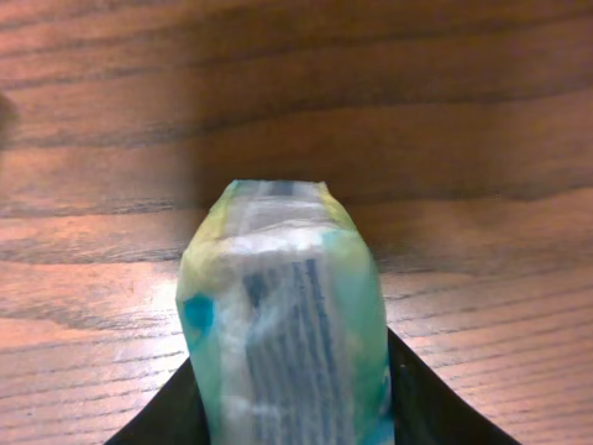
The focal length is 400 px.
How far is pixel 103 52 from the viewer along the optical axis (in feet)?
0.32

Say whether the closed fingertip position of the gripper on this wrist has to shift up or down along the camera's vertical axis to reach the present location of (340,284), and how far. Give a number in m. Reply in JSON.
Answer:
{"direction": "up", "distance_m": 0.023}

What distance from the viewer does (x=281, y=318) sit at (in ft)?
0.23

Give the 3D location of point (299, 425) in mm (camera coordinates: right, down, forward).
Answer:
(1, 35, 70)

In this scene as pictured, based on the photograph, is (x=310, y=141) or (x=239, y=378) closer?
(x=239, y=378)

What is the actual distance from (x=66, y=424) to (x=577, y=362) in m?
0.16

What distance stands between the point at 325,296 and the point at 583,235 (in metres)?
0.08

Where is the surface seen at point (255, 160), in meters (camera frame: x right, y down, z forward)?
(-0.011, -0.016, 0.104)

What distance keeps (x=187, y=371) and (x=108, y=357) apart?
57mm

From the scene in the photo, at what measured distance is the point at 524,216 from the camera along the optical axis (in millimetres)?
108

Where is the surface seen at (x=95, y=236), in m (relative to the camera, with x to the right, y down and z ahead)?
(-0.055, 0.004, 0.108)

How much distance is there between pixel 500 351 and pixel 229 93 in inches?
4.15

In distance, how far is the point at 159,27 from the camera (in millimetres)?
96

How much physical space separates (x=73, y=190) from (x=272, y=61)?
6.2 cm

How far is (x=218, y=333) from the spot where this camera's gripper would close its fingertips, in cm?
3.1

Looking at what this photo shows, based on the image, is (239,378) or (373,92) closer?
(239,378)

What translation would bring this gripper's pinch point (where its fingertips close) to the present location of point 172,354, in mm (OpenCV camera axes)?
(-34, 4, 22)

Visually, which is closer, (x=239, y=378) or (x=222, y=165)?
(x=239, y=378)

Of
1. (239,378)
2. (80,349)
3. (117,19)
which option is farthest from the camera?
(80,349)

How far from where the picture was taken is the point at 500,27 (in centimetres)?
9.7

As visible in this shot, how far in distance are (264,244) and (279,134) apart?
0.04 meters

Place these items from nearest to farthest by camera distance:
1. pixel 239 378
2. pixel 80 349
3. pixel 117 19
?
pixel 239 378 < pixel 117 19 < pixel 80 349

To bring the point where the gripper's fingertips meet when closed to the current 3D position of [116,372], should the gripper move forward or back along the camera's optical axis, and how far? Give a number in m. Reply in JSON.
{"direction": "forward", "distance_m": 0.023}

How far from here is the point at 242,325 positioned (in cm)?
7.0

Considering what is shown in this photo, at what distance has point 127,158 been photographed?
0.10 metres

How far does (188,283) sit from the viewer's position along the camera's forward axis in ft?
0.24

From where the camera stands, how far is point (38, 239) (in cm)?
10.8
